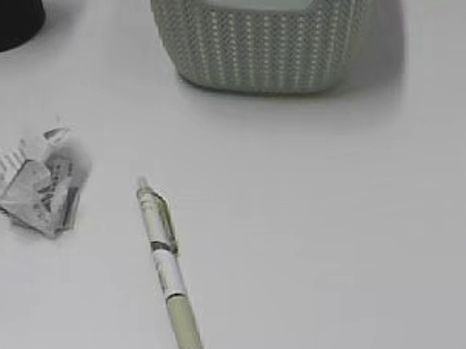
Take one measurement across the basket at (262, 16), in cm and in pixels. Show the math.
True size ~ 12.9 cm
Opposite edges: (156, 16), (365, 16)
Size in the image = 365 - 156 = 209 px
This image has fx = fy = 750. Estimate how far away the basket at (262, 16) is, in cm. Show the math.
Distance = focal length * true size / size in the image = 750 * 12.9 / 209 = 46.3 cm
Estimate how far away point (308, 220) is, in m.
0.450
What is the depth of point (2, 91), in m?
0.500
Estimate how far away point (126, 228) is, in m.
0.438
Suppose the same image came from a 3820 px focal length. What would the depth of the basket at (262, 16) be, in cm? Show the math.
Distance = focal length * true size / size in the image = 3820 * 12.9 / 209 = 235.8 cm
